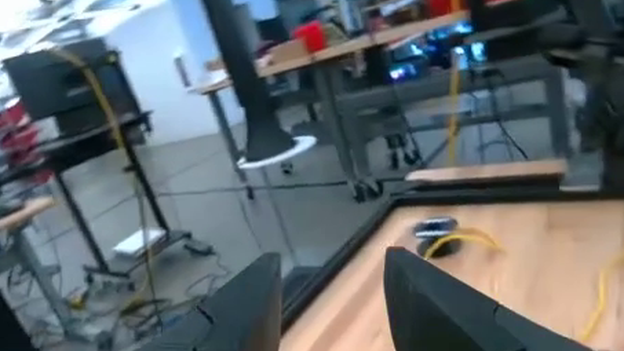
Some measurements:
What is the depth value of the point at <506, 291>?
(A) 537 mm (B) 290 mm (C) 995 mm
(A)
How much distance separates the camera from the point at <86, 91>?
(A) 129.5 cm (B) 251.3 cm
(B)
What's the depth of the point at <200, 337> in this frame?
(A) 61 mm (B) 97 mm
(A)
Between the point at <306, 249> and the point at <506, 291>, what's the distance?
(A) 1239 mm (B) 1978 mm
(B)
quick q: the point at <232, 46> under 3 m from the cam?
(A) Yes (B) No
(A)
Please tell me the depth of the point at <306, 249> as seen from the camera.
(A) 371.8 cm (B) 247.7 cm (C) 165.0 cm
(B)
